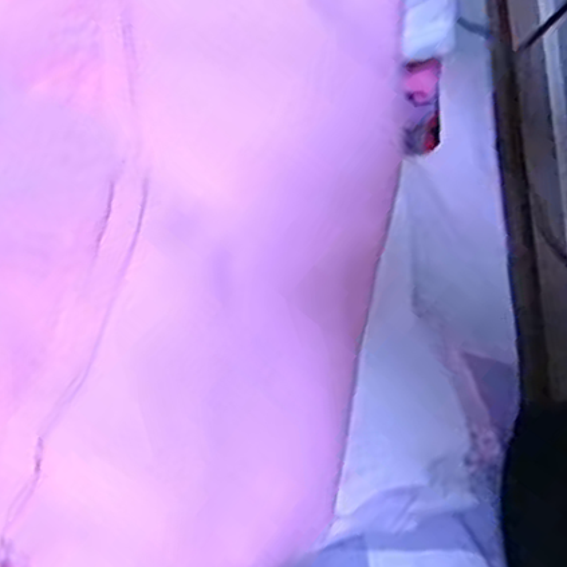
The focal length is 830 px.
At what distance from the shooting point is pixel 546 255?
1.365 meters

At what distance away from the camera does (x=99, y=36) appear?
32.4cm

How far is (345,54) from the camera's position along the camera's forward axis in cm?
33.8

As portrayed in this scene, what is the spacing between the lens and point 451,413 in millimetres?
605

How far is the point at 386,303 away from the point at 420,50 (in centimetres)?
17.8

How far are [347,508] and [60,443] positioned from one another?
365 millimetres

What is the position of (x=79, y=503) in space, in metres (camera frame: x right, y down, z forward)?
(-0.071, 0.076, 0.282)

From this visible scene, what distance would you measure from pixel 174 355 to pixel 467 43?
23.76 inches

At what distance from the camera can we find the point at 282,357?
32.2cm

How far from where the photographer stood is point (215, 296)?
12.84 inches

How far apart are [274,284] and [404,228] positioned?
34.7 cm

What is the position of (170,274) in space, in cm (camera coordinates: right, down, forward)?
(-4.5, -0.4, 32.5)

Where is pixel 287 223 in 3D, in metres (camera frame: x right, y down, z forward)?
(0.000, -0.024, 0.334)

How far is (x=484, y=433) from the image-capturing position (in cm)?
62.5

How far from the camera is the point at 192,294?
32.5cm

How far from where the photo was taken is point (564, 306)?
134.5cm
